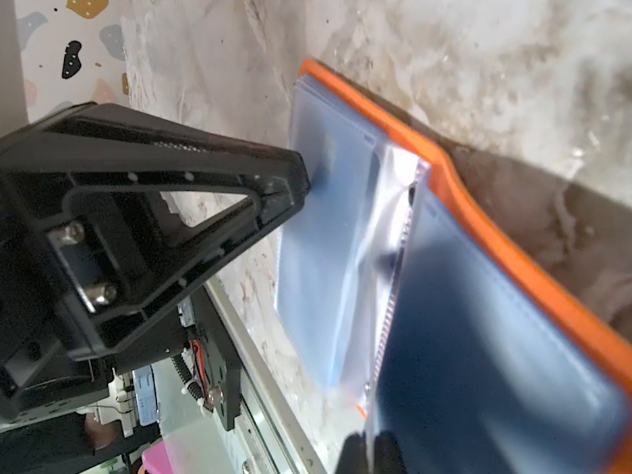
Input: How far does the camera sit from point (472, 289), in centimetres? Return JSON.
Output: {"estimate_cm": 8.8}
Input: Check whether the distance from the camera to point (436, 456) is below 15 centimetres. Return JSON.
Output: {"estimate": true}
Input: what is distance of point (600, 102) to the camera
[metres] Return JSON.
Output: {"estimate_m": 0.073}
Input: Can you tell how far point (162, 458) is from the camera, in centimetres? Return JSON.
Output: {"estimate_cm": 82.6}
